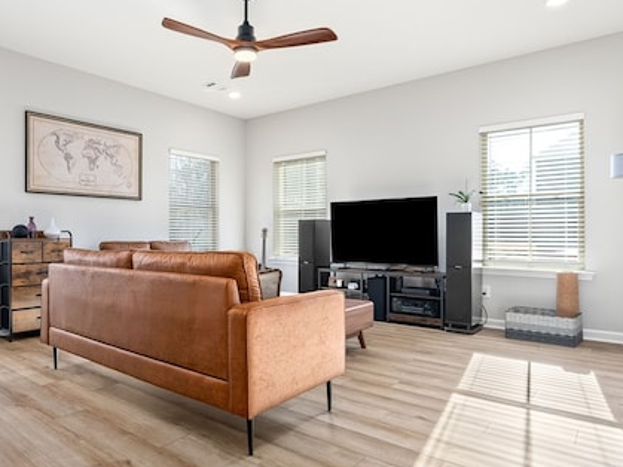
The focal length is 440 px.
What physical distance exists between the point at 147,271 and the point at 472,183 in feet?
12.8

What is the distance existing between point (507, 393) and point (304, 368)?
4.90ft

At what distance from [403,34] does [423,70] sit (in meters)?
1.05

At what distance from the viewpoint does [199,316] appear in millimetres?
2082

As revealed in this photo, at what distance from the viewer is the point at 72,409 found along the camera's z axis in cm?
236

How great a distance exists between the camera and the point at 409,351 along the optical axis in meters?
3.91

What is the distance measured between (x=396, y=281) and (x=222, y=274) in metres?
3.49

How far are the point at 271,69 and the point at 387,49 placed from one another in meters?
1.27

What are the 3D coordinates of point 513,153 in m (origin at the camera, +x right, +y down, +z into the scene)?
(2.11, -0.84, 4.95)

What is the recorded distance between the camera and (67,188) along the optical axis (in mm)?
4586

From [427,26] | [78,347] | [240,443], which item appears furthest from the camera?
[427,26]

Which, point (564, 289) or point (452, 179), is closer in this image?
point (564, 289)

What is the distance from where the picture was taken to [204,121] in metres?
6.36

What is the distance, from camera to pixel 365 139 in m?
5.90

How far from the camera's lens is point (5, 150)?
4072mm

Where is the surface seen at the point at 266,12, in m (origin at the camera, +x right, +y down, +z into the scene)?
(-0.39, -1.85, 3.67)

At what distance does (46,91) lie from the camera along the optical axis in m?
4.44

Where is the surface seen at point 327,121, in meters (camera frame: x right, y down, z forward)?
(0.20, -1.58, 6.24)

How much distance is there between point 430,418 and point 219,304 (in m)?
1.36

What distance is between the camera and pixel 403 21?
3.98 metres

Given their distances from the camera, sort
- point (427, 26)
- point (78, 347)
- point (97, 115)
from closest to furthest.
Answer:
point (78, 347)
point (427, 26)
point (97, 115)

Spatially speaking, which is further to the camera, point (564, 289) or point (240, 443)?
point (564, 289)

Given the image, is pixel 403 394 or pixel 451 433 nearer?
pixel 451 433
